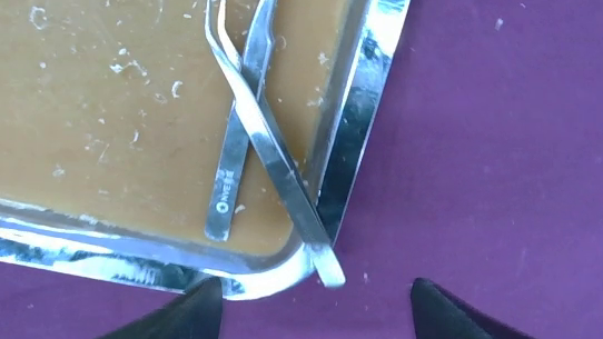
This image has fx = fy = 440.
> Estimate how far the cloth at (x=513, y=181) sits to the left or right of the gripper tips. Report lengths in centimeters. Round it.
8cm right.
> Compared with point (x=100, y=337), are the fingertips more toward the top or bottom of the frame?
Top.
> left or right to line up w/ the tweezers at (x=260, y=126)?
Left.
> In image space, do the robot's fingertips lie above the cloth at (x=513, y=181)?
No.
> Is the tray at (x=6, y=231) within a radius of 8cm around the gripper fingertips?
No.
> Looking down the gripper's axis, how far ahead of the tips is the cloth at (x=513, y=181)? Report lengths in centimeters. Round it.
Roughly 6cm.
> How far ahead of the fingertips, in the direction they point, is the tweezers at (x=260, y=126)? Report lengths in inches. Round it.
Roughly 2in.
